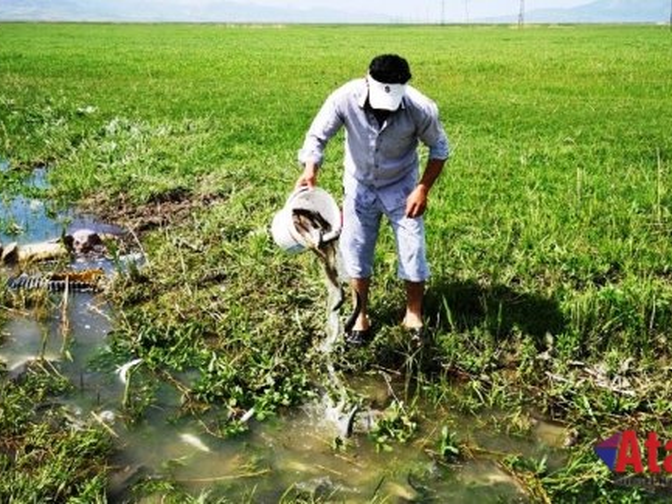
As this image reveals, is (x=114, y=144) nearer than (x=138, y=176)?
No

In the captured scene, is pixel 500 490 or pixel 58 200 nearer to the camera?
pixel 500 490

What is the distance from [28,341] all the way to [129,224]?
2.59 meters

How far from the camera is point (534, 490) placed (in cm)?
321

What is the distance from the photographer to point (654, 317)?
4418mm

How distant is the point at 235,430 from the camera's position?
3688mm

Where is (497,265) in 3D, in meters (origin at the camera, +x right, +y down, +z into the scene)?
(1.36, 0.12, 5.33)

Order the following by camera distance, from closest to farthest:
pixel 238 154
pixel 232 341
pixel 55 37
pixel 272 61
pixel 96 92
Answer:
pixel 232 341
pixel 238 154
pixel 96 92
pixel 272 61
pixel 55 37

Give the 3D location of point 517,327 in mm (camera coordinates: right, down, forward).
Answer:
(1292, 540, 4485)

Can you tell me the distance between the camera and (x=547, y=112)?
1288 cm

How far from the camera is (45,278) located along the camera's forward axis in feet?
17.9

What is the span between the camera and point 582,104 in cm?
1399

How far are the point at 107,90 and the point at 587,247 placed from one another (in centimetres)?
1472

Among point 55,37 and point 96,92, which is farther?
point 55,37

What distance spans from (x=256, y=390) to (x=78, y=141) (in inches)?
324

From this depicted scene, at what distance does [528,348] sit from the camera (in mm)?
4304

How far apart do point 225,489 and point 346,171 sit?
2.16 m

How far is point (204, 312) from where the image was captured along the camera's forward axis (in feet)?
16.5

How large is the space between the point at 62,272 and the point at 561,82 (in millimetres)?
16190

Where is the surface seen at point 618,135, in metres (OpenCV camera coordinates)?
(4.63, -1.91, 10.27)

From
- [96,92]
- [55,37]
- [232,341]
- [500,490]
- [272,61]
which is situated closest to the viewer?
[500,490]

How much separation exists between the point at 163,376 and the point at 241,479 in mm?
1207

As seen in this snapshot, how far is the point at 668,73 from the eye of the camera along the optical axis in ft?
64.9
